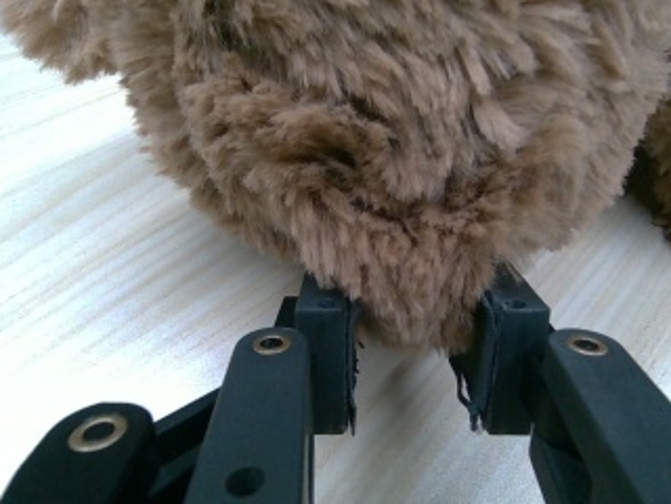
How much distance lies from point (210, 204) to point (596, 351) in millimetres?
79

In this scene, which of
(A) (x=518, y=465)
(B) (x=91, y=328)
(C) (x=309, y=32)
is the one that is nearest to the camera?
(C) (x=309, y=32)

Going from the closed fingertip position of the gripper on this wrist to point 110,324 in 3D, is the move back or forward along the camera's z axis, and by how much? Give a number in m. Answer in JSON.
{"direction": "forward", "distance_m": 0.025}

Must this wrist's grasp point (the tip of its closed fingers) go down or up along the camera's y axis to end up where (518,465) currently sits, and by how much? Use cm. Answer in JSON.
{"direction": "down", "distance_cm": 4.5}

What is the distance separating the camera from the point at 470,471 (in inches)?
4.31

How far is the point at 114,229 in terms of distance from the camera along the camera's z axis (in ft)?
0.539

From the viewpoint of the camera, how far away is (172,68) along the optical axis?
0.083 m

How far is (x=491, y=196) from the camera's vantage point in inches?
3.05

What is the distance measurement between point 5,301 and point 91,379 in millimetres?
43

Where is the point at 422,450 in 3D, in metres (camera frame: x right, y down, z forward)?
(0.022, 0.050, 0.113)

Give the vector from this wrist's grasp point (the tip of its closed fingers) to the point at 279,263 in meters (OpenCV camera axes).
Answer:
(-0.035, -0.004, 0.040)

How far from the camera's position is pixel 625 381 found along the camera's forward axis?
0.060 meters

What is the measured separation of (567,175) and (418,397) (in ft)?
0.235

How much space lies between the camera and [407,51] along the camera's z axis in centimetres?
7.1

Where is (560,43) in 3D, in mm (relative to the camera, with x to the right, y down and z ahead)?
(36, -34, 71)

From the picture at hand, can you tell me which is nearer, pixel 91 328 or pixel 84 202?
pixel 91 328

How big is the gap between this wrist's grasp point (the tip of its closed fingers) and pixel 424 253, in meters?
0.033

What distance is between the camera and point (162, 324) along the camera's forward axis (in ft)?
0.454

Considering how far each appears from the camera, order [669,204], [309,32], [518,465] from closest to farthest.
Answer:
[309,32] < [518,465] < [669,204]

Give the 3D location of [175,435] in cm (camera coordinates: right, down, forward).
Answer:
(-2.2, 2.6, 6.5)

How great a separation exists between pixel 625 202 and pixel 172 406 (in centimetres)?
17.6

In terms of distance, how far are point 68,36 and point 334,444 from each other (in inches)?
4.27

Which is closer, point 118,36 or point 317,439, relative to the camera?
point 118,36

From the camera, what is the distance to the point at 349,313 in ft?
0.267

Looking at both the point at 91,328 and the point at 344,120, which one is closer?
the point at 344,120

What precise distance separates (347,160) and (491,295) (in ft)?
0.115

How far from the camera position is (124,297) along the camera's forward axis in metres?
0.145
